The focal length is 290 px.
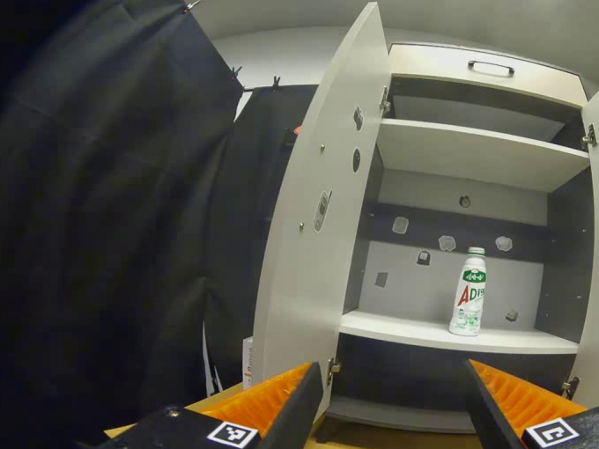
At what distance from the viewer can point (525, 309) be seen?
1.759 ft

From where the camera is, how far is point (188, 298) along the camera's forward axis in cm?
92.3

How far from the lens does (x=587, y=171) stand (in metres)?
0.351

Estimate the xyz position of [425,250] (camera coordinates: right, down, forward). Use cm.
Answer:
(33.0, 7.8, 69.0)

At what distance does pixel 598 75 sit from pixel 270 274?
257.2 cm

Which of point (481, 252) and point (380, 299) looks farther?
point (380, 299)

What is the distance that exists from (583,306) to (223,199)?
1.153 meters

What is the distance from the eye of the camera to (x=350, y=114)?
360 mm

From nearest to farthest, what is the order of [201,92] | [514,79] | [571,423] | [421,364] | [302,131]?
1. [571,423]
2. [302,131]
3. [514,79]
4. [421,364]
5. [201,92]

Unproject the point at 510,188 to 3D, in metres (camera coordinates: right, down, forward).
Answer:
(0.579, -0.127, 0.622)

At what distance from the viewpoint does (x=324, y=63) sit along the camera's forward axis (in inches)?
51.28

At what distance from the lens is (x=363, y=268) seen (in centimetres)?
71.2

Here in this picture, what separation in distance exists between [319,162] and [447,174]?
21.61 inches

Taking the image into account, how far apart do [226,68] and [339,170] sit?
95.1 cm

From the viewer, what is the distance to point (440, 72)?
0.490 m

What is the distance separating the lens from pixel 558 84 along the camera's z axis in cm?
35.6

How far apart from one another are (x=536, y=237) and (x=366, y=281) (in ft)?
1.652

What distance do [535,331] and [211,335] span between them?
107.4 cm

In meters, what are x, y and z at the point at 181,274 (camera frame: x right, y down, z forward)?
(-0.421, 0.179, 0.903)

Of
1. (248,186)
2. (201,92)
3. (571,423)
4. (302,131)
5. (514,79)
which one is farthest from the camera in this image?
(248,186)

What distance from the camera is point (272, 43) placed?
1.475 meters

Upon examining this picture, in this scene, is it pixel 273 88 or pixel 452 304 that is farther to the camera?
pixel 273 88

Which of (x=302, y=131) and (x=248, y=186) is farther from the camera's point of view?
(x=248, y=186)
